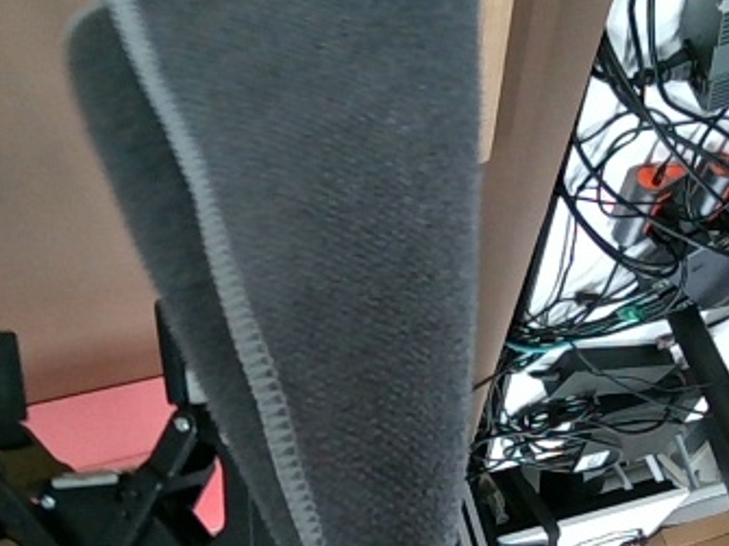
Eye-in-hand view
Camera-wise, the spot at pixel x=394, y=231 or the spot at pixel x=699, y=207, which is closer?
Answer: the spot at pixel x=394, y=231
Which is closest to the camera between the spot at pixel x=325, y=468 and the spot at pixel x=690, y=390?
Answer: the spot at pixel x=325, y=468
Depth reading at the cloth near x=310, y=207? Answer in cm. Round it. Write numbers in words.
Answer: fifteen centimetres
